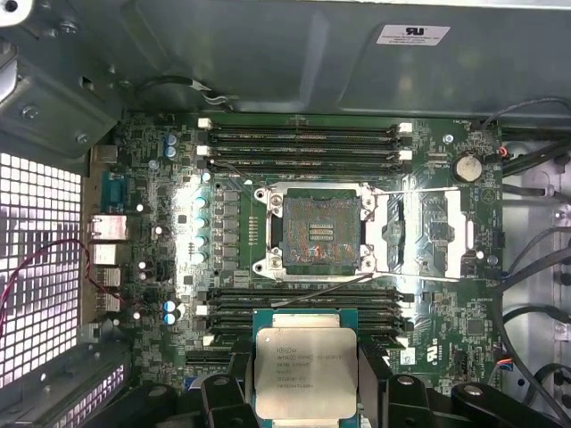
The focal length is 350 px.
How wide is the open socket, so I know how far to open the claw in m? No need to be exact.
0.07 m
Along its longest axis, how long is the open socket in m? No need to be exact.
0.14 m
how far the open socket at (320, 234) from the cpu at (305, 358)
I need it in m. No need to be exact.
0.14 m
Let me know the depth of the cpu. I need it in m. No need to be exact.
0.14 m
